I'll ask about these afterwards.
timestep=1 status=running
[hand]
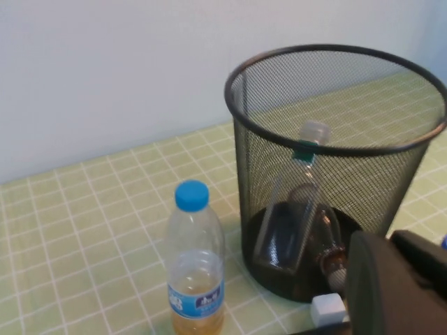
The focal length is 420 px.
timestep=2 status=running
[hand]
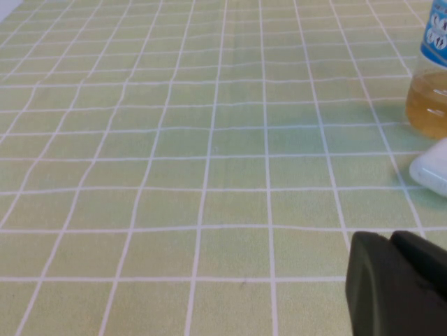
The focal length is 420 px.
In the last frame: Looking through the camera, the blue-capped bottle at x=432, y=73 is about 31.5 cm away.
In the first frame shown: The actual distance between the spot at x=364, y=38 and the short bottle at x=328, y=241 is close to 64.3 cm.
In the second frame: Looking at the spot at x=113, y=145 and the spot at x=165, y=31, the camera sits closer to the spot at x=113, y=145.
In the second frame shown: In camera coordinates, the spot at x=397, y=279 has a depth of 8.2 cm.
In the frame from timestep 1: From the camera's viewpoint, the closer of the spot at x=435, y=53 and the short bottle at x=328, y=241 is the short bottle at x=328, y=241.
